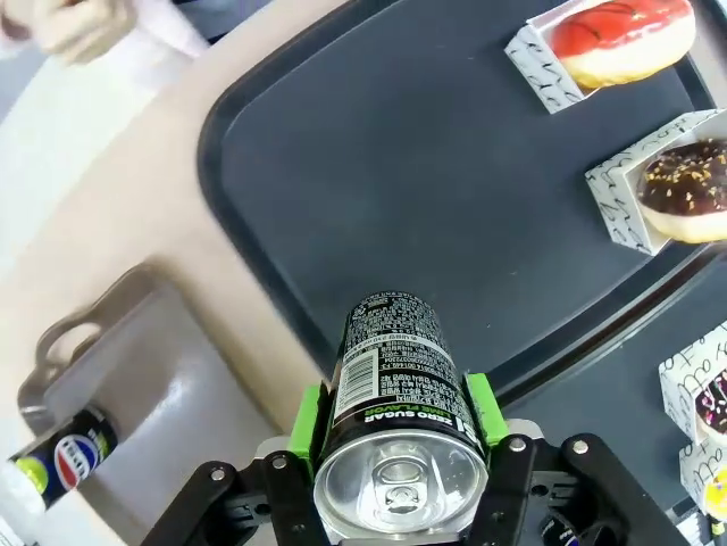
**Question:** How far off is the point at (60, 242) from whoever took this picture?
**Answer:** Close to 283 millimetres.

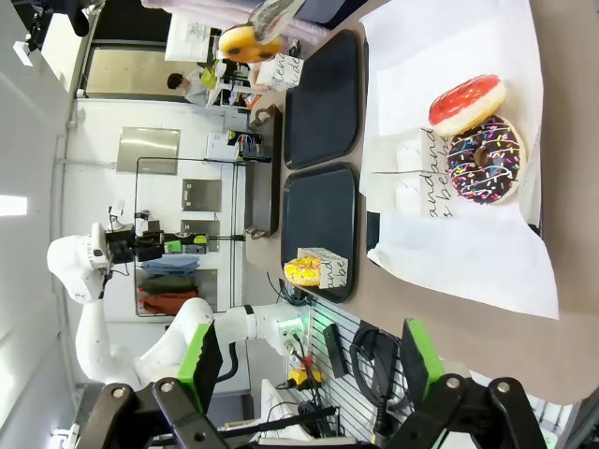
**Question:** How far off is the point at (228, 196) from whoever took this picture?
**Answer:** Close to 4398 millimetres.

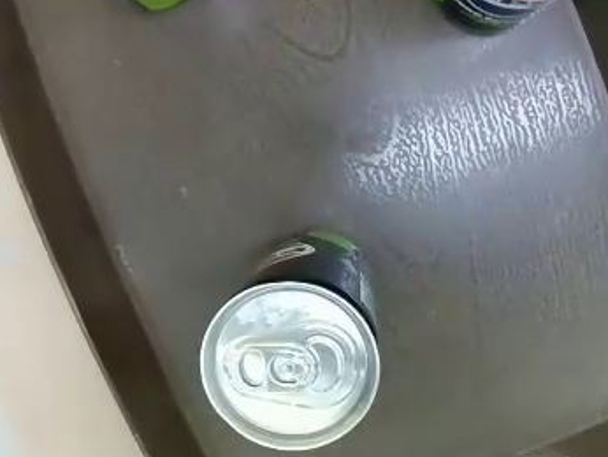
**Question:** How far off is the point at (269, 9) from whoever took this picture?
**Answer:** Close to 281 millimetres.

